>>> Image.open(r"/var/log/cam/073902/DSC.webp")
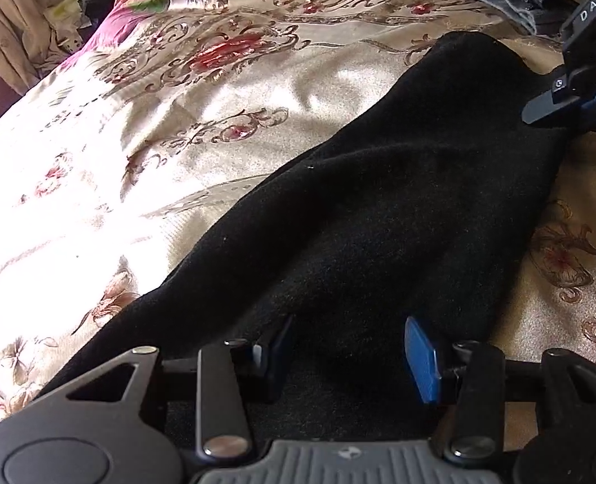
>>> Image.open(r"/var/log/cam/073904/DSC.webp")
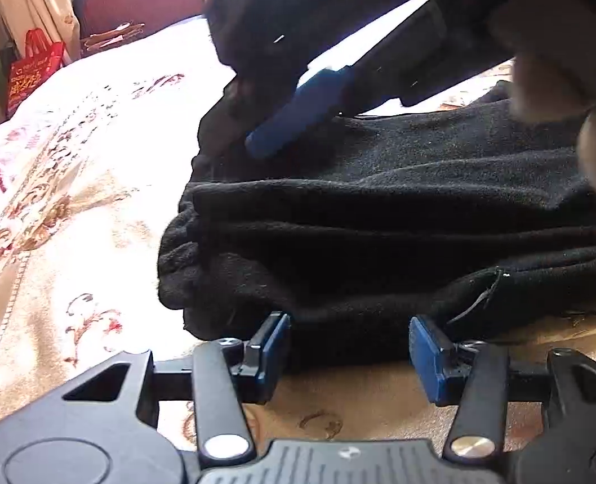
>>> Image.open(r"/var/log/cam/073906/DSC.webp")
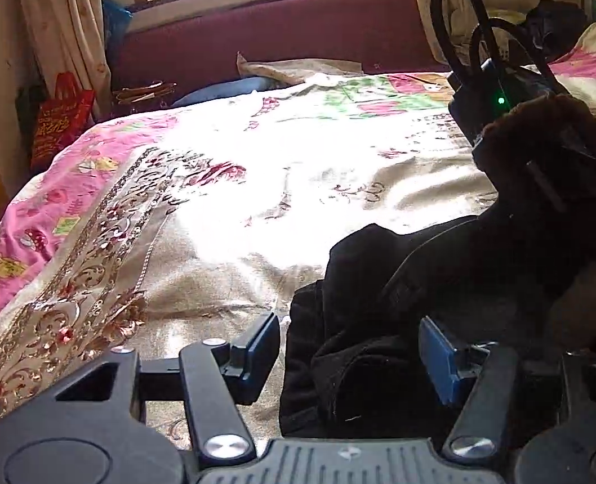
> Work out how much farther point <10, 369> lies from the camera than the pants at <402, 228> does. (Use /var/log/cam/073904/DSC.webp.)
5.0 cm
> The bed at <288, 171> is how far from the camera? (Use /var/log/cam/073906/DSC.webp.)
56.2 cm
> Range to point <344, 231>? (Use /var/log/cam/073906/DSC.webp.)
43.0 cm
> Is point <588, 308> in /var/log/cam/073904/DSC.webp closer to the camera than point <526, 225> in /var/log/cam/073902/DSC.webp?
yes
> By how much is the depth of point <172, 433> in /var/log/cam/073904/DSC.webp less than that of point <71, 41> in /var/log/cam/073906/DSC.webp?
142.1 cm
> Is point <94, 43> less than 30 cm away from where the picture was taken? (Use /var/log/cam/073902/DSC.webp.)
no
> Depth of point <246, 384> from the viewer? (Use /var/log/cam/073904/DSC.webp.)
10.0 cm
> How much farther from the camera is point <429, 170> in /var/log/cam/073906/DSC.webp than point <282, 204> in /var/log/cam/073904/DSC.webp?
35.3 cm
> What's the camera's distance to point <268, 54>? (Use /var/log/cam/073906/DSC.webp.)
181.2 cm
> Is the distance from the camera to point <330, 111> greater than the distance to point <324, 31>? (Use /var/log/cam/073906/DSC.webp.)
no
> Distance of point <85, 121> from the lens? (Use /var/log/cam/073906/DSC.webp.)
165.1 cm
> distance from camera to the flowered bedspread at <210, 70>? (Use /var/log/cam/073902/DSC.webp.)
43.3 cm
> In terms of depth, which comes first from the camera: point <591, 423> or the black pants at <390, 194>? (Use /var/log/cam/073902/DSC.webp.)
point <591, 423>
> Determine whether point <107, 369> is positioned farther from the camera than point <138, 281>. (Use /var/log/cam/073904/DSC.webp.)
no
